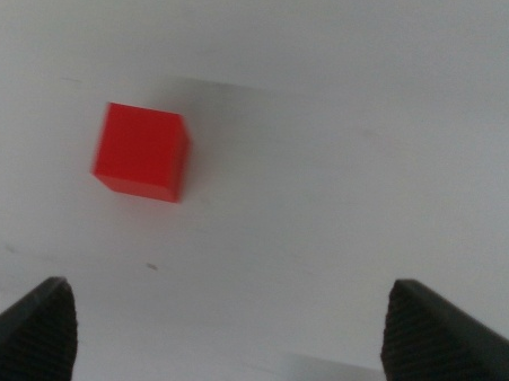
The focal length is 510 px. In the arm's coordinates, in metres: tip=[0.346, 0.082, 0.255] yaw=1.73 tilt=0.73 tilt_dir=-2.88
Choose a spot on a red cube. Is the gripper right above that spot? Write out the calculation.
Red cube: pixel (141, 153)
Where the gripper would land: (245, 361)
Gap right in the image ≈ -0.062 m
Gap up in the image ≈ 0.121 m
Image right, in the arm's axes = (cos(yaw), sin(yaw)) = (cos(1.73), sin(1.73)) = (-0.159, 0.987)
Image up, in the arm's axes = (-sin(yaw), cos(yaw)) = (-0.987, -0.159)
Move = gap right × image right + gap up × image up = -0.062 × (-0.159, 0.987) + 0.121 × (-0.987, -0.159) = (-0.110, -0.080) m
Goal = tip + move = (0.346, 0.082) + (-0.110, -0.080) = (0.236, 0.002) m
Length of the move = √((-0.110)² + (-0.080)²) = 0.136 m
Lined up (within 0.02 m)? 0.136 ≥ 0.02, so no
